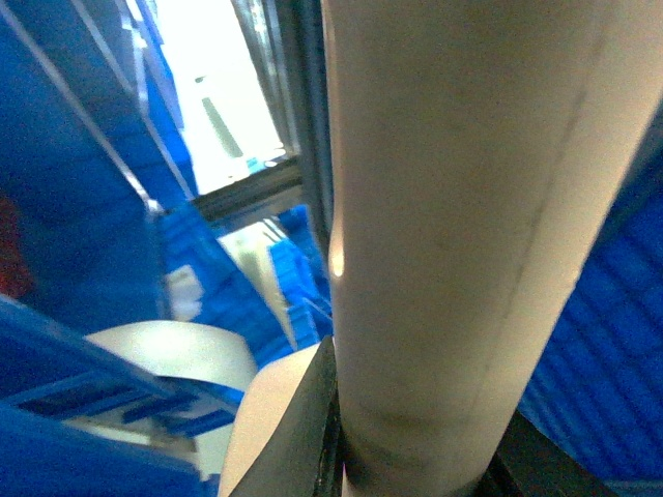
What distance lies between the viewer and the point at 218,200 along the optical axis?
31.68 inches

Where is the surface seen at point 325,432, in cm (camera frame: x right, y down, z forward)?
(-0.3, 2.7, 6.6)

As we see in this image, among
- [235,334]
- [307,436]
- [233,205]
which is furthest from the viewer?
[233,205]

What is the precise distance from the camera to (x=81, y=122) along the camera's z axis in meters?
0.533

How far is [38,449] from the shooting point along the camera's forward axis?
0.286 metres

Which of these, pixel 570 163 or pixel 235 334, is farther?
pixel 235 334

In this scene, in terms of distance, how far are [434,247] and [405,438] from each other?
0.030 metres

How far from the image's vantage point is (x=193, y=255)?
25.47 inches

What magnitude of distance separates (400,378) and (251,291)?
605 mm

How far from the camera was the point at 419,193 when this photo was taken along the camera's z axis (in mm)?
45

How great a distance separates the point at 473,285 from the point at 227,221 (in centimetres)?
80.9

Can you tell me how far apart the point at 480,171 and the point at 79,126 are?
0.623m

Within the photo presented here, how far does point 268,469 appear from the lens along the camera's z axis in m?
0.061

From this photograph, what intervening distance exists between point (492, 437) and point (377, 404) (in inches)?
0.71

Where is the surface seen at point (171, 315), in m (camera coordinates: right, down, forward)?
(-0.232, 0.078, 0.571)

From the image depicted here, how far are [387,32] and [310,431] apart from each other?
0.056 m

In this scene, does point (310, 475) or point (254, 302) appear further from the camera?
point (254, 302)

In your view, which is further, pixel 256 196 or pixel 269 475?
pixel 256 196

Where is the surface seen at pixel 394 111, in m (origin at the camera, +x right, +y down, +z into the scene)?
(0.005, -0.015, 0.042)

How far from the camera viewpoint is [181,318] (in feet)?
1.979

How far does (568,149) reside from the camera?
42 mm

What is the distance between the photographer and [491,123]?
0.133 feet

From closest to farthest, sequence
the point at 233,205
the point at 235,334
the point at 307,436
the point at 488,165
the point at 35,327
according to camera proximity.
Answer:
the point at 488,165
the point at 307,436
the point at 35,327
the point at 235,334
the point at 233,205
